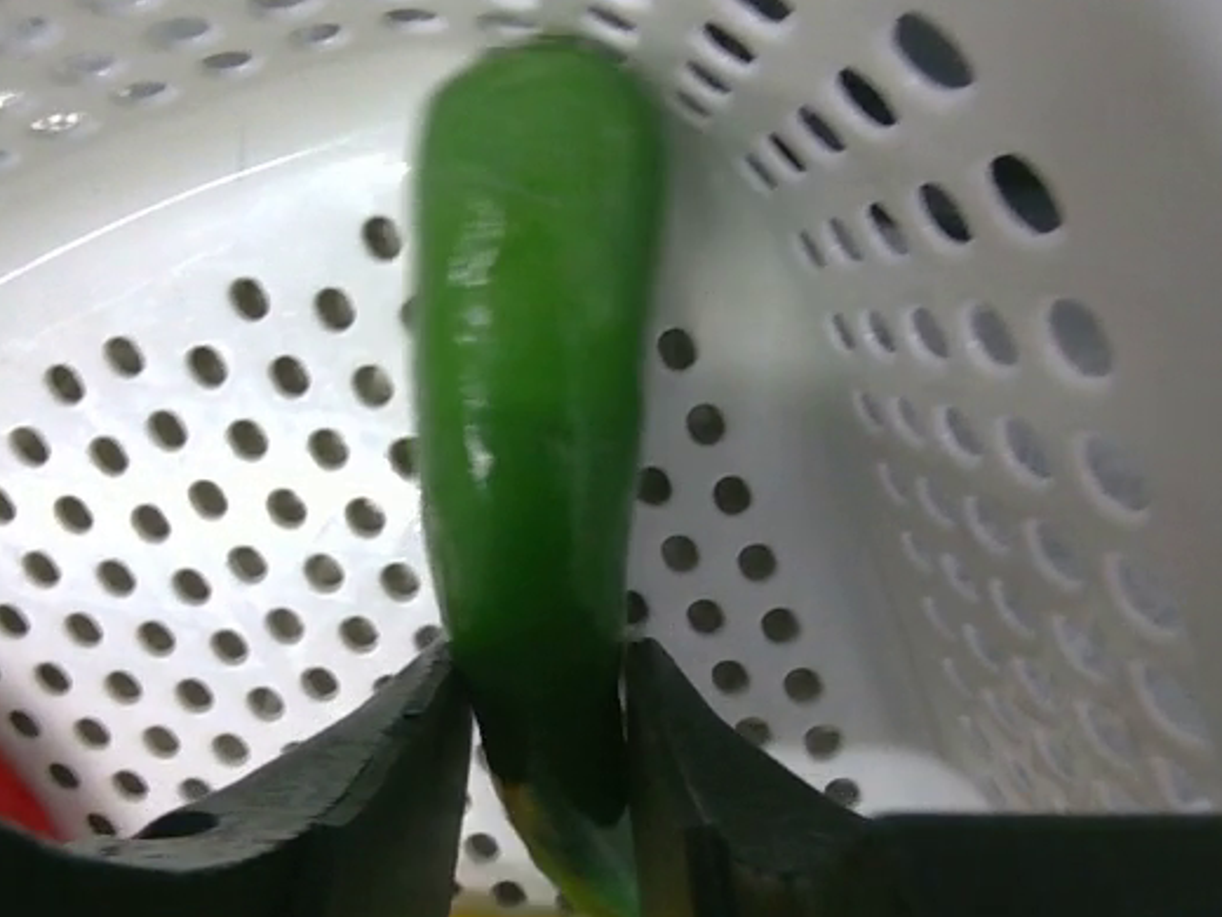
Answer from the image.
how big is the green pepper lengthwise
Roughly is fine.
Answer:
About 4 in, I think.
